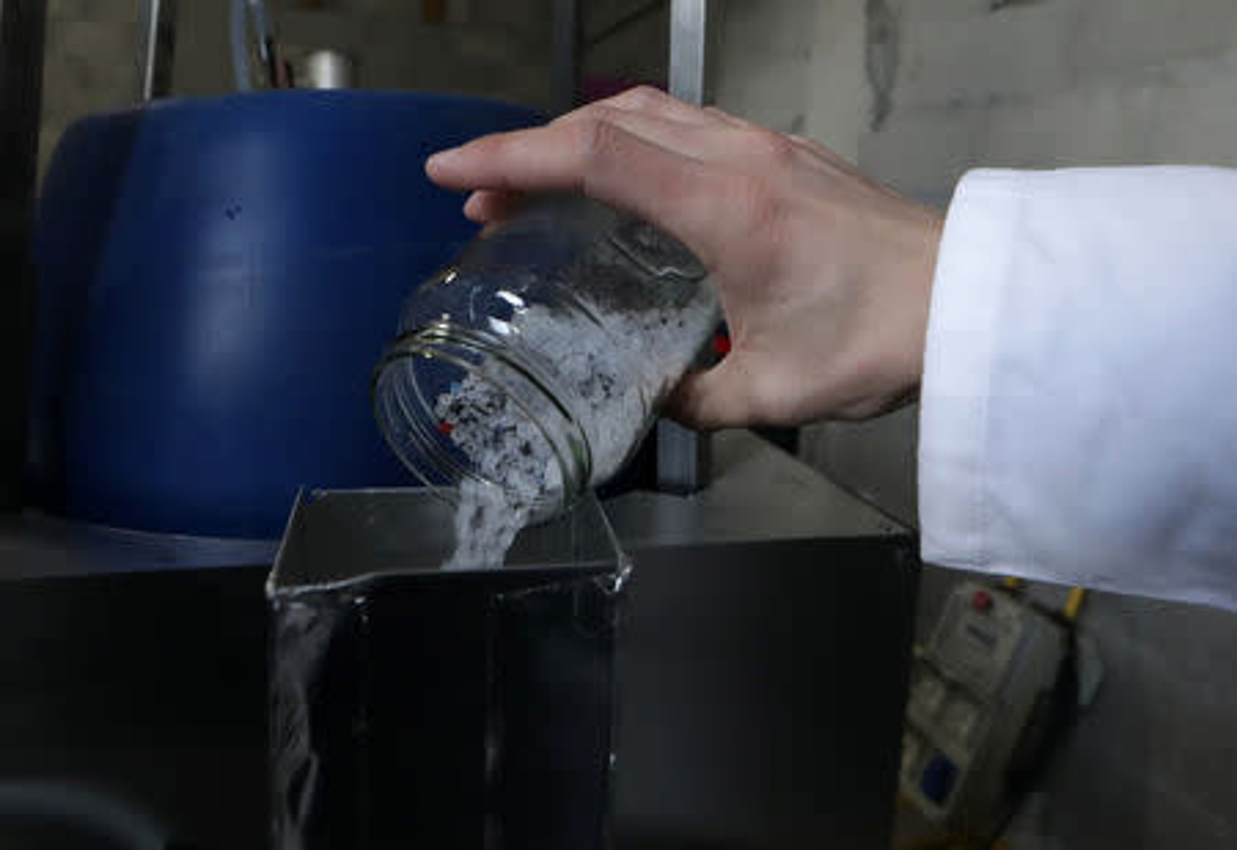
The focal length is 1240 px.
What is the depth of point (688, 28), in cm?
82.0
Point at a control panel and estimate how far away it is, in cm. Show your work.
Pixel: (977, 702)
Edges: (944, 821), (1010, 595)
Size in pixels = sqrt((1010 - 944)^2 + (821 - 595)^2) = 235 px
Physical size ≈ 22.0 cm
Depth = focal length * physical size / size in pixels = 1240 * 22.0 / 235 = 116.1 cm
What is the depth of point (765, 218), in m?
0.600
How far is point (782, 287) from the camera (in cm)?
61.9
